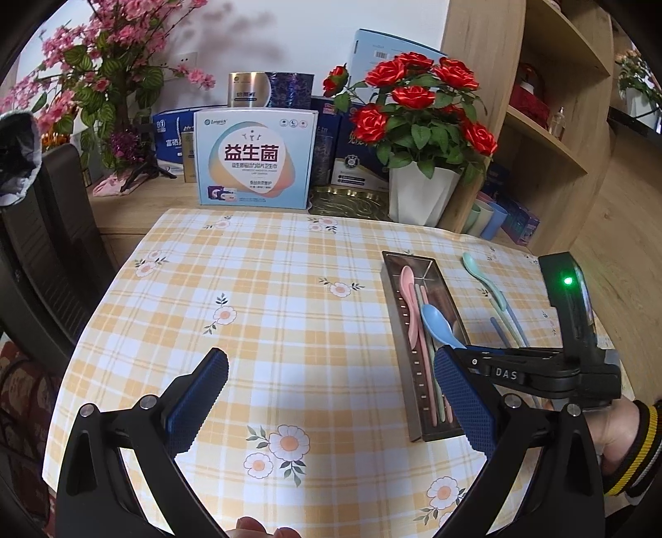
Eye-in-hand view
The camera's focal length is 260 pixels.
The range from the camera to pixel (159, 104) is 22.8 inches.
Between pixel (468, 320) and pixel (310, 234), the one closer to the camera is pixel (468, 320).
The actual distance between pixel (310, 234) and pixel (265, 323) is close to 8.6 inches.
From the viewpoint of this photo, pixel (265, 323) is 12.2 inches away.
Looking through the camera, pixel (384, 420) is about 9.3 inches away.
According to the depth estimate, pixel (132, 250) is 20.1 inches from the camera.
